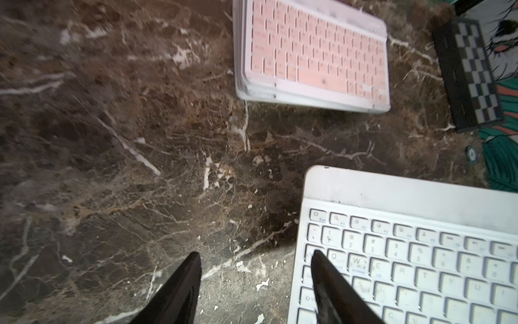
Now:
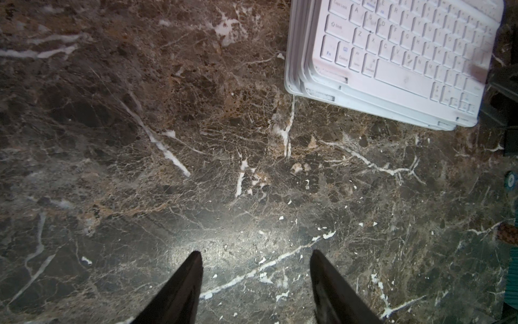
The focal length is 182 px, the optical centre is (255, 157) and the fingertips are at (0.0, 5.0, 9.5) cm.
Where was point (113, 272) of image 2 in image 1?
[91, 269]
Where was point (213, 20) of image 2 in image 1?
[171, 52]
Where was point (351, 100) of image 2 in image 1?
[291, 96]
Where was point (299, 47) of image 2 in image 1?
[240, 63]
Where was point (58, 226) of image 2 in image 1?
[42, 228]
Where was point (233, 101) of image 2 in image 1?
[193, 110]
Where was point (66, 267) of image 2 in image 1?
[47, 266]
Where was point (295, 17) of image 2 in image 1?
[235, 43]
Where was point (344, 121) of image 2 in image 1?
[294, 117]
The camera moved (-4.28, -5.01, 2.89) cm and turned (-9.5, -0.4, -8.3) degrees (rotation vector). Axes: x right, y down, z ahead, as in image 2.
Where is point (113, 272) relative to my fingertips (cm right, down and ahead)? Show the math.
In image 1: (91, 269)
Lens distortion: small
Without the rotation = (91, 269) rotated by (9.5, 0.4, 8.3) degrees = (94, 209)
Parallax in y = 209 - 272 = -63 px
Pixels from centre = 209 - 157 = 52 px
Depth = (focal length * move down - pixels from centre * move ahead) / parallax = (182 * (-5.01) - 52 * 2.89) / (-63) = (-911.82 - 150.28) / (-63) = -1062.1 / (-63) = 16.9 cm
Right of the camera ~ -13.2 cm
Down from the camera ~ 10.0 cm
From the fingertips = (right, down, depth) - fingertips = (-13.2, 10.0, 16.9) - (0.0, 5.0, 9.5) = (-13.2, 5.0, 7.4) cm
Between the fingers? no
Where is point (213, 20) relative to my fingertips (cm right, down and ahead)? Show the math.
In image 1: (171, 52)
Lens distortion: small
Without the rotation = (171, 52) rotated by (9.5, 0.4, 8.3) degrees = (182, -5)
Parallax in x = 182 - 213 = -31 px
Pixels from centre = 182 - 255 = -73 px
Depth = (focal length * move right - pixels from centre * move ahead) / parallax = (182 * (-4.28) - (-73) * 2.89) / (-31) = (-778.96 - (-210.97)) / (-31) = -567.99 / (-31) = 18.3 cm
Right of the camera ~ -4.2 cm
Down from the camera ~ -12.9 cm
From the fingertips = (right, down, depth) - fingertips = (-4.2, -12.9, 18.3) - (0.0, 5.0, 9.5) = (-4.2, -17.9, 8.8) cm
Between the fingers? no
